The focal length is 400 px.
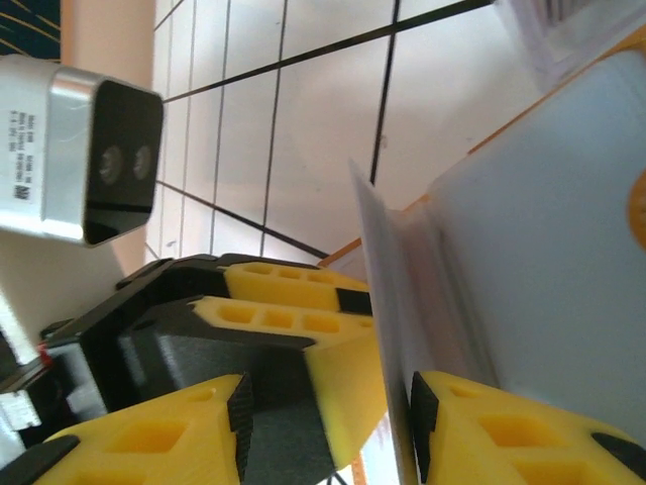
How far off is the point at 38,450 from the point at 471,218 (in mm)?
117

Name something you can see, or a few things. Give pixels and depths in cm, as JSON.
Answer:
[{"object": "thin pale sheet", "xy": [384, 344], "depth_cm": 9.2}]

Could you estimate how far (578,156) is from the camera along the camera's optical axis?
10.0cm

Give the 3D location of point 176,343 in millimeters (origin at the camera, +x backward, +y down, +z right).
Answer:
(-94, 23, -35)

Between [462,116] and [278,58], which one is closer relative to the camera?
[462,116]

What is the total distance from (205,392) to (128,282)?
7.8 cm

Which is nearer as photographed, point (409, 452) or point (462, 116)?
point (409, 452)

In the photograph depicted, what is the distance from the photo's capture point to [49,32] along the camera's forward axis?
21.66 inches

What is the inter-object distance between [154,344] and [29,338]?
0.045 m

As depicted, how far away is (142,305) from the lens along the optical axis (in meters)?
0.121

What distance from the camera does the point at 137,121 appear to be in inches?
4.58

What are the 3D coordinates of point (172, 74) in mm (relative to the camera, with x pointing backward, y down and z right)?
(-464, -202, -177)

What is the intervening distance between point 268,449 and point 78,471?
0.053 metres

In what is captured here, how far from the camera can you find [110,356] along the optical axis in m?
0.100

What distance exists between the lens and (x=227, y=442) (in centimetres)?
7.4

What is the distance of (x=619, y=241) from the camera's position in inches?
3.67

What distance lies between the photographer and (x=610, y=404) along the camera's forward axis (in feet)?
0.310

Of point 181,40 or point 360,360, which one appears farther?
point 181,40
